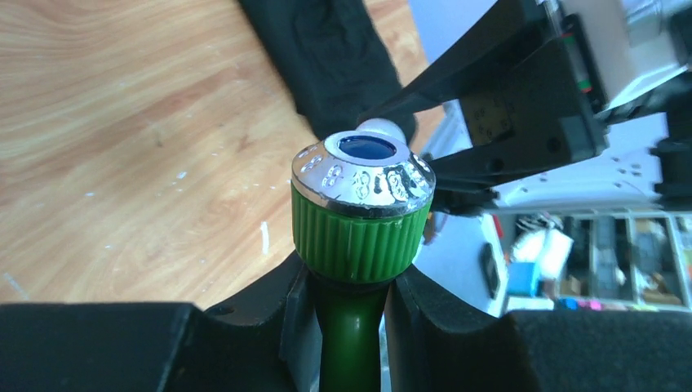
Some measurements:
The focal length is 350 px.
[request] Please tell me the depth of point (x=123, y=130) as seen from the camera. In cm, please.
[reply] about 27.2 cm
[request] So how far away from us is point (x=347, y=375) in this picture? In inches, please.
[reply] about 3.7 in
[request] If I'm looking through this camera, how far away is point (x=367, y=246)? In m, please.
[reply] about 0.086 m
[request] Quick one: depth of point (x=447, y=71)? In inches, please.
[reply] about 8.0 in
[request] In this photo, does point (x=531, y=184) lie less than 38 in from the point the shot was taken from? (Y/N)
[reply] Y
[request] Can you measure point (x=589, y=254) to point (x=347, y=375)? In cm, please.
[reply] about 509.0 cm
